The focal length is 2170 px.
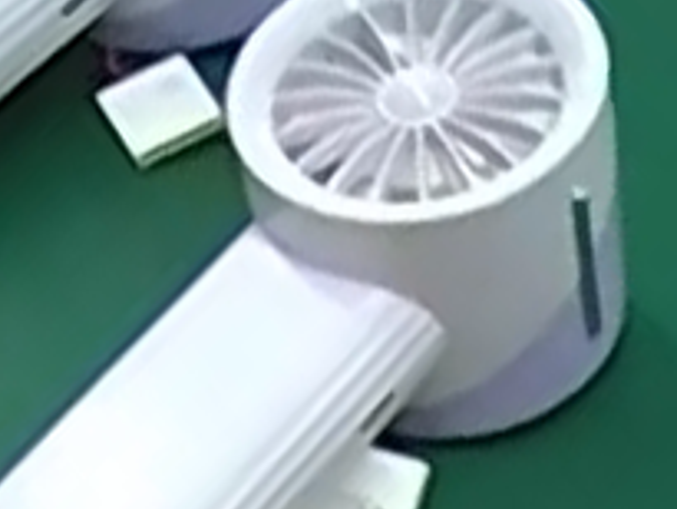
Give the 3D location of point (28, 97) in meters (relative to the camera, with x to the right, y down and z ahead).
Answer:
(-0.062, -0.031, 0.432)

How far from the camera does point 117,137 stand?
438mm

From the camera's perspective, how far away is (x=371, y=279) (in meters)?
0.356

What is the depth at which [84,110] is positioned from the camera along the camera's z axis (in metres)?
0.437

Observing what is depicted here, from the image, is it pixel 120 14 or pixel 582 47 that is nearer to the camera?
pixel 582 47

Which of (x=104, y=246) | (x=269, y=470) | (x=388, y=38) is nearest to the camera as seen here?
(x=269, y=470)

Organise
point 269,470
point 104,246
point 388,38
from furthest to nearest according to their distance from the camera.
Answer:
1. point 104,246
2. point 388,38
3. point 269,470

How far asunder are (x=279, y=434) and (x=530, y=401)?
0.197 feet

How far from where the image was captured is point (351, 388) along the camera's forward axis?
0.346 m

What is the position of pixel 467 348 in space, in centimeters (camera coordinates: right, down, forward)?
(2.2, 1.6, 36.6)

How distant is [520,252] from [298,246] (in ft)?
0.119

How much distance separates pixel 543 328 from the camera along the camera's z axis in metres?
0.370

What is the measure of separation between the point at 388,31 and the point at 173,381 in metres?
0.072

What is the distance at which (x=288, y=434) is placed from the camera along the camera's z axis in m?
0.340

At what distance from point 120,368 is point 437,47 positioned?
0.077 m

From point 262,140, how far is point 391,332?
0.040 m

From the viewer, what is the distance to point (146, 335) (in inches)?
14.18

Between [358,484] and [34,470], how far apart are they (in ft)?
0.178

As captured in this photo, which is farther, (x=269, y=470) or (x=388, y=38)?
(x=388, y=38)

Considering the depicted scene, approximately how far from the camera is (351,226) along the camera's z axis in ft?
1.157

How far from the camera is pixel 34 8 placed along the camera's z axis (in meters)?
0.424

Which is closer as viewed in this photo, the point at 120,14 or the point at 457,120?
the point at 457,120

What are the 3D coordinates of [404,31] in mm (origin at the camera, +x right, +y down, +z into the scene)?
(11, -38, 376)
